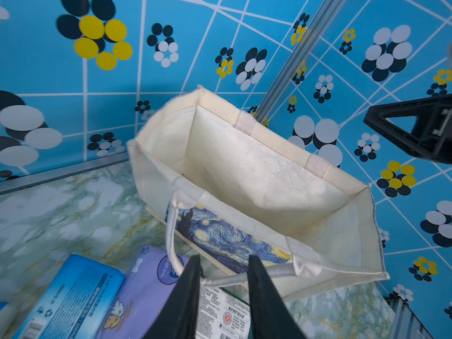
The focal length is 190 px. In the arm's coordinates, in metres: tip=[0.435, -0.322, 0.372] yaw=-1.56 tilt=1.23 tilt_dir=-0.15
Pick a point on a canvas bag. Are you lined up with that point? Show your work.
Canvas bag: pixel (250, 195)
Where the gripper would land if it went straight down: (142, 319)
Offset right in the picture: about 0.151 m
Offset up in the picture: about 0.182 m
Picture right, in the arm's axes = (cos(yaw), sin(yaw)) = (cos(-1.56), sin(-1.56)) = (0.011, -1.000)
Picture up, in the arm's axes = (-sin(yaw), cos(yaw)) = (1.000, 0.011)
Move = offset right * picture right + offset up * picture up = 0.151 * (0.011, -1.000) + 0.182 * (1.000, 0.011) = (0.184, -0.149) m
Goal = tip + move = (0.435, -0.322) + (0.184, -0.149) = (0.619, -0.471) m
Length of the move = sqrt(0.184^2 + (-0.149)^2) = 0.237 m
Lined up (within 0.02 m)? 0.237 >= 0.02, so no
